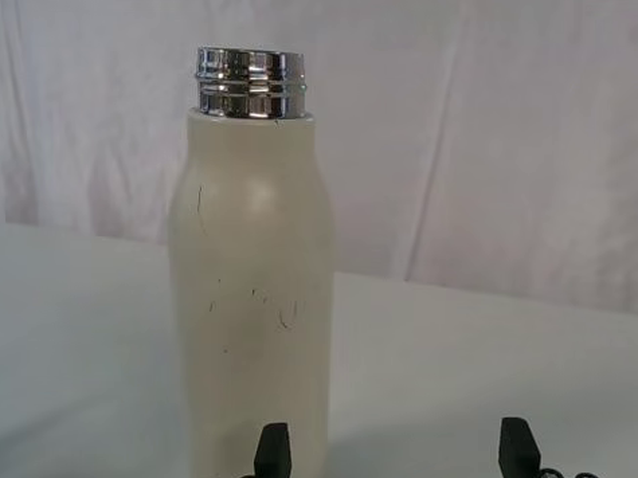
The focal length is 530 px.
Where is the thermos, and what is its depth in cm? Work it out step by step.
Pixel: (251, 300)
Edges: (176, 304), (332, 304)
Size in the image = 332 - 176 = 156 px
Actual size: about 6.1 cm
Depth = focal length * actual size / size in the image = 530 * 6.1 / 156 = 20.7 cm
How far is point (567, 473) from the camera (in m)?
0.31
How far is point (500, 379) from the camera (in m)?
0.41
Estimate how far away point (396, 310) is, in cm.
50.6
